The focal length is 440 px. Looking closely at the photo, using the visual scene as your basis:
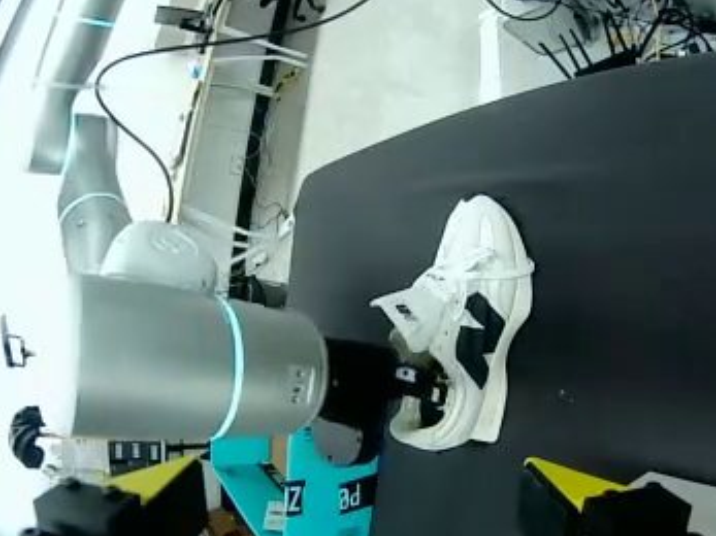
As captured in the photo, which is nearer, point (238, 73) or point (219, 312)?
point (219, 312)

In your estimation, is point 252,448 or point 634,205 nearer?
point 634,205

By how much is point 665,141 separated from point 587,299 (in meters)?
0.182

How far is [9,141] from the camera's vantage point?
2.406m

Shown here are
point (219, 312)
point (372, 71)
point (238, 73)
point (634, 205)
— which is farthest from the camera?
point (238, 73)

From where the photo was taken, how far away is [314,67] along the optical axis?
9.510ft

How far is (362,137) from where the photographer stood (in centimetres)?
226.0

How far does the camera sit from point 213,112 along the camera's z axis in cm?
337.1

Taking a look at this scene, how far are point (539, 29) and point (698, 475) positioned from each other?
112.9cm

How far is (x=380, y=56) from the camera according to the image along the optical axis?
221.6cm

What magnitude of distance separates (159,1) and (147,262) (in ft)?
12.870

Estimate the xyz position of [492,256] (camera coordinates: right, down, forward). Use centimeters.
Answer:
(14.3, -1.4, 44.9)

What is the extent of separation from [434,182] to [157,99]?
321.8 cm

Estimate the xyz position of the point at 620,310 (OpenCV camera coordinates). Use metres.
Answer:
(0.250, 0.034, 0.359)

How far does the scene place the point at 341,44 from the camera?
2.614m

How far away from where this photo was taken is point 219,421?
0.243m

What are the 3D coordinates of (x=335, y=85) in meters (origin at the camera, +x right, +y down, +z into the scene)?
(-0.141, -1.166, 2.596)

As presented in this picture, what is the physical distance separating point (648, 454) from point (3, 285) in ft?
11.549

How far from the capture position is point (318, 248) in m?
0.873

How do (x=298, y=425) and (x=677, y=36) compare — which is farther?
(x=677, y=36)

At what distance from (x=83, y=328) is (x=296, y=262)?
0.774m

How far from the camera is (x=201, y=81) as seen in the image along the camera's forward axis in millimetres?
2675

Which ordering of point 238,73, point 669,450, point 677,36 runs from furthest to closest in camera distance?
point 238,73 → point 677,36 → point 669,450
